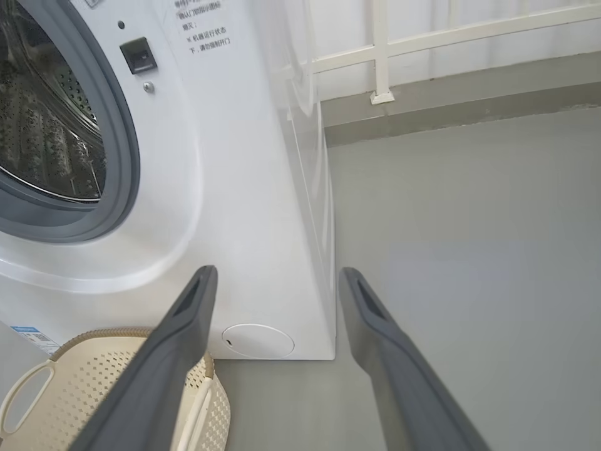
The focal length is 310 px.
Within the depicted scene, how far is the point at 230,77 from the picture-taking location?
0.681 ft

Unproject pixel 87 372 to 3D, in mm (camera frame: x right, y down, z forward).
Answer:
(-342, 238, 455)

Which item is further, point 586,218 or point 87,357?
point 586,218

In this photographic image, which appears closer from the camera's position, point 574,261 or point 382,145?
point 574,261

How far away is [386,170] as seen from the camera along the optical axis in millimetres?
890

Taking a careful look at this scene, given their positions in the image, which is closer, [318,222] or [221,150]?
[221,150]

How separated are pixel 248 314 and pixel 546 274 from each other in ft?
1.62

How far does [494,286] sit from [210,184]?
502 mm

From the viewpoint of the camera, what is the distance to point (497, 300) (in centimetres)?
51.8

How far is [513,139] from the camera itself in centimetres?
89.1

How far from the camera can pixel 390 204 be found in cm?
76.6

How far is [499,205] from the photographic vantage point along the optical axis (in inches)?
27.30

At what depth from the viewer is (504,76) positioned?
3.337ft

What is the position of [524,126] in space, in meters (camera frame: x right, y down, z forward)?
(0.641, -0.286, 0.933)

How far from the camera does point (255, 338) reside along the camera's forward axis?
17.11 inches

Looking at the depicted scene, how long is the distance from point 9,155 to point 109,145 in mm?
371

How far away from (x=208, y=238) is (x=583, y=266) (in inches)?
23.78
